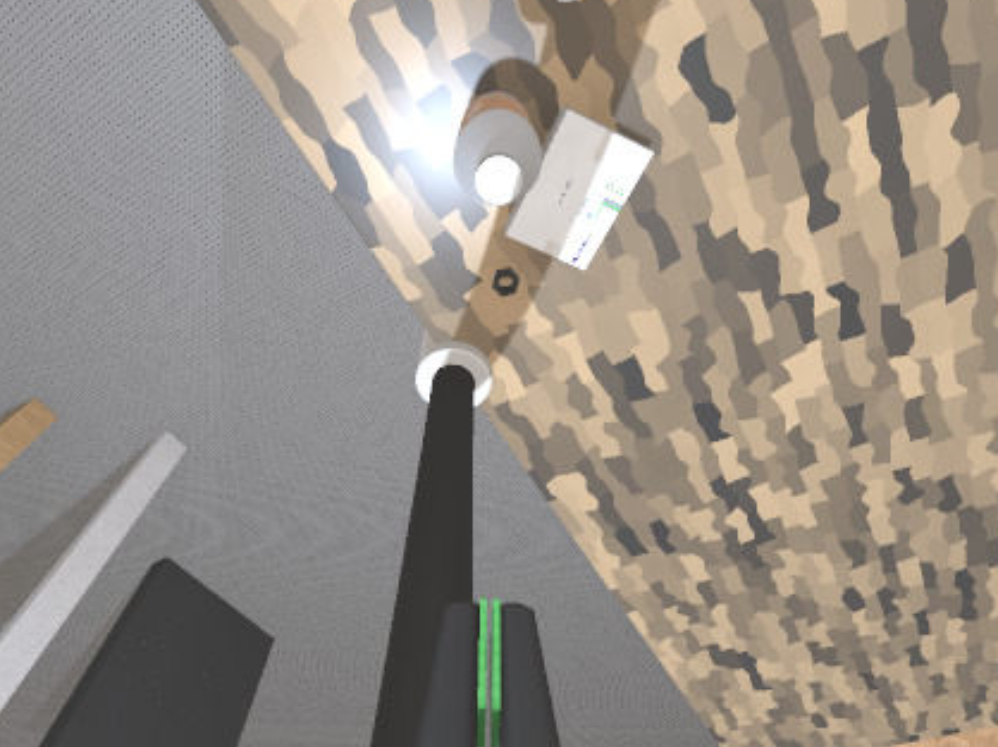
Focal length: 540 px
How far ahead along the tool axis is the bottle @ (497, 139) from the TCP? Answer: 0.322 m
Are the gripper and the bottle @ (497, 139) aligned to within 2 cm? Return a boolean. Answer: false
